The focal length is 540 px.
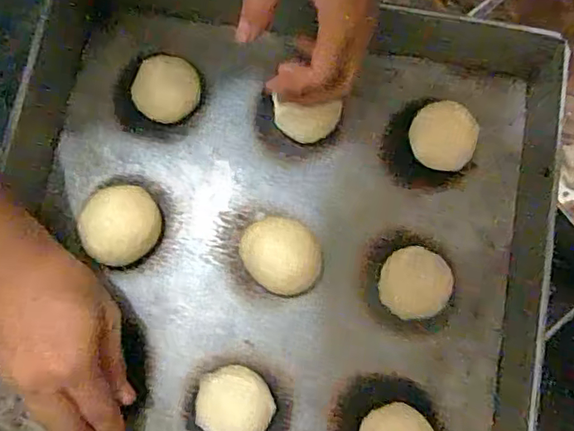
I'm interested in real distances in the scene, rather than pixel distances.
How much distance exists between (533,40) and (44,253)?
421mm

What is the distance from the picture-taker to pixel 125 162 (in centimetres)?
46.4

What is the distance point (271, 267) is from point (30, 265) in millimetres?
172

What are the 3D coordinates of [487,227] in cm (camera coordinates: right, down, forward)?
(16.7, 1.0, 45.1)

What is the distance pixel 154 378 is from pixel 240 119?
0.741 feet

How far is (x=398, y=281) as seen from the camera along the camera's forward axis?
1.460 ft

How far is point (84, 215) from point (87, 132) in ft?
0.253

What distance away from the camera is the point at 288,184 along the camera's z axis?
0.467 meters

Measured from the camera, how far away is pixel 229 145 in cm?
46.7

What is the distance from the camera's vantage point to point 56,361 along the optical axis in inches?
13.49

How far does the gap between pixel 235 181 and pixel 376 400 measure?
212 mm

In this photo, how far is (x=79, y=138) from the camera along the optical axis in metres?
0.463

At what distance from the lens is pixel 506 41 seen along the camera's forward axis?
1.554 ft

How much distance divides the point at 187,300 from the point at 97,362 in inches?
4.00

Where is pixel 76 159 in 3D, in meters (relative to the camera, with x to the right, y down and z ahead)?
(-0.179, -0.047, 0.461)

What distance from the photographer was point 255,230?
0.437 m

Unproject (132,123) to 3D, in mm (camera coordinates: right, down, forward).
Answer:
(-134, -79, 468)

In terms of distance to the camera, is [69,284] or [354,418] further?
[354,418]

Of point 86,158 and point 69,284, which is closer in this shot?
point 69,284

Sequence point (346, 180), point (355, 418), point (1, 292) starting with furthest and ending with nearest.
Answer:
1. point (346, 180)
2. point (355, 418)
3. point (1, 292)

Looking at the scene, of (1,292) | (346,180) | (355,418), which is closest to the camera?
(1,292)

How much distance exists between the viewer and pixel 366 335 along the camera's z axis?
0.440 meters
